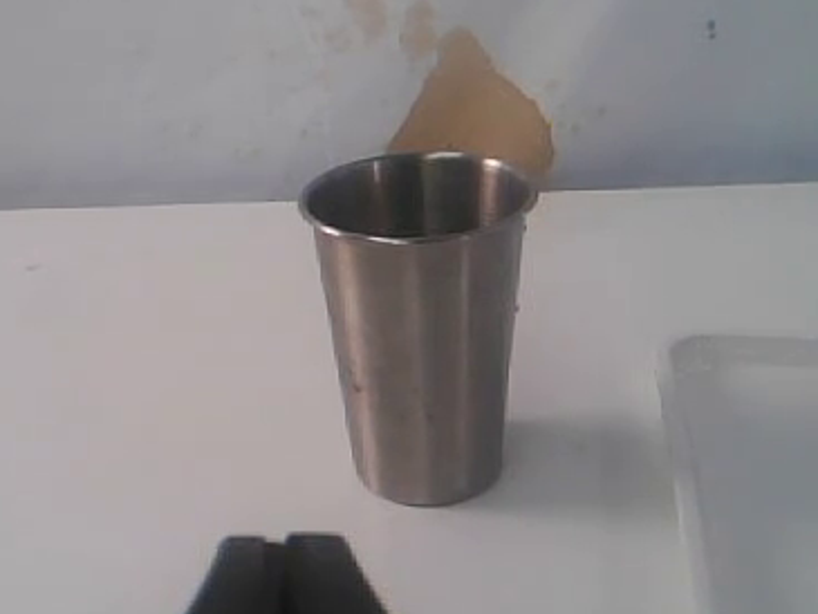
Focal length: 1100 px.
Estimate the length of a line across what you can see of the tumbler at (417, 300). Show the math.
True span: about 14.3 cm
Opposite edges: (417, 153), (417, 505)
Span in pixels = 505 - 153 = 352 px
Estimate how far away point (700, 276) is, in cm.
60.0
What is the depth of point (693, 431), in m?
0.462
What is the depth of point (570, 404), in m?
0.499
